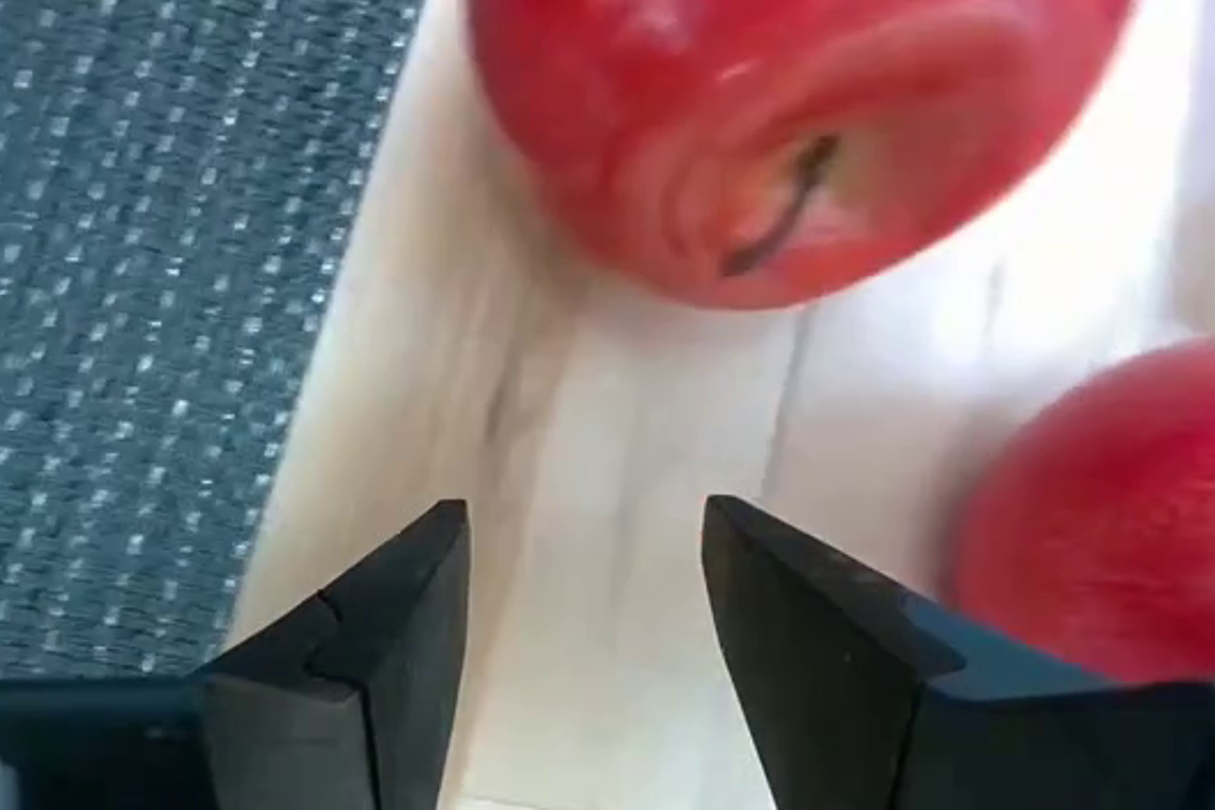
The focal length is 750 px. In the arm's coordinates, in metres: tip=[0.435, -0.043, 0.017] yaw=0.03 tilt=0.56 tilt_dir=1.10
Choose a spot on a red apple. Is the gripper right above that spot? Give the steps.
Red apple: at (1101, 546)
Spot straight below the gripper: (543, 529)
Gap right in the picture ~ 0.071 m
Gap up in the picture ~ -0.002 m
Picture right, in the arm's axes = (cos(yaw), sin(yaw)) = (cos(0.03), sin(0.03)) = (1.000, 0.030)
Picture up, in the arm's axes = (-sin(yaw), cos(yaw)) = (-0.030, 1.000)
Move = gap right * picture right + gap up * picture up = 0.071 * (1.000, 0.030) + (-0.002) * (-0.030, 1.000) = (0.071, 0.000) m
New position = tip + move = (0.435, -0.043) + (0.071, 0.000) = (0.506, -0.043) m
Length of the move = sqrt(0.071**2 + 0.000**2) = 0.071 m
Lined up (within 0.02 m)? 0.071 >= 0.02, so no
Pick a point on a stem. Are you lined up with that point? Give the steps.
Stem: at (811, 169)
Spot straight below the gripper: (543, 529)
Gap right in the picture ~ 0.016 m
Gap up in the picture ~ 0.044 m
Picture right, in the arm's axes = (cos(yaw), sin(yaw)) = (cos(0.03), sin(0.03)) = (1.000, 0.030)
Picture up, in the arm's axes = (-sin(yaw), cos(yaw)) = (-0.030, 1.000)
Move = gap right * picture right + gap up * picture up = 0.016 * (1.000, 0.030) + 0.044 * (-0.030, 1.000) = (0.015, 0.044) m
New position = tip + move = (0.435, -0.043) + (0.015, 0.044) = (0.450, 0.001) m
Length of the move = sqrt(0.015**2 + 0.044**2) = 0.046 m
Lined up (within 0.02 m)? 0.046 >= 0.02, so no
